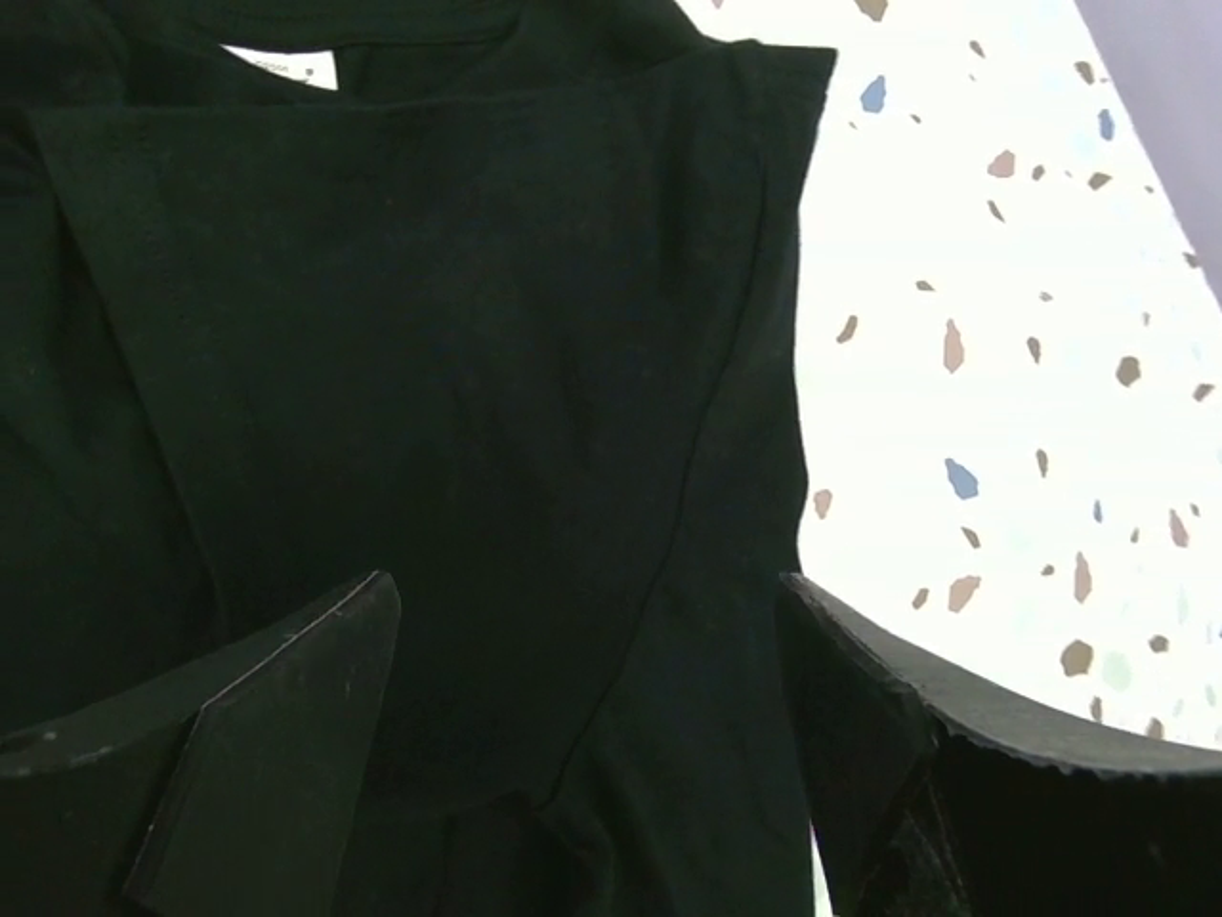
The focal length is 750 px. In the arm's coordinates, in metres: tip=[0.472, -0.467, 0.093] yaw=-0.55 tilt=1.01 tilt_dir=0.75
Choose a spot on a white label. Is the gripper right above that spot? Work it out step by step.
White label: at (312, 67)
Going straight down, the gripper lands at: (497, 576)
Gap right in the image ≈ -0.055 m
Gap up in the image ≈ 0.138 m
Image right, in the arm's axes = (cos(yaw), sin(yaw)) = (cos(-0.55), sin(-0.55)) = (0.853, -0.523)
Image up, in the arm's axes = (-sin(yaw), cos(yaw)) = (0.523, 0.853)
Move = gap right × image right + gap up × image up = -0.055 × (0.853, -0.523) + 0.138 × (0.523, 0.853) = (0.025, 0.146) m
New position = tip + move = (0.472, -0.467) + (0.025, 0.146) = (0.497, -0.321) m
Distance to move = √(0.025² + 0.146²) = 0.148 m
Lined up (within 0.02 m)? 0.148 ≥ 0.02, so no
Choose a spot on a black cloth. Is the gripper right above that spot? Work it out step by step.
Black cloth: at (440, 323)
Going straight down, the gripper lands at: (497, 576)
Gap right in the image ≈ -0.018 m
Gap up in the image ≈ 0.070 m
Image right, in the arm's axes = (cos(yaw), sin(yaw)) = (cos(-0.55), sin(-0.55)) = (0.853, -0.523)
Image up, in the arm's axes = (-sin(yaw), cos(yaw)) = (0.523, 0.853)
Move = gap right × image right + gap up × image up = -0.018 × (0.853, -0.523) + 0.070 × (0.523, 0.853) = (0.021, 0.069) m
New position = tip + move = (0.472, -0.467) + (0.021, 0.069) = (0.493, -0.398) m
Distance to move = √(0.021² + 0.069²) = 0.072 m
Lined up (within 0.02 m)? 0.072 ≥ 0.02, so no
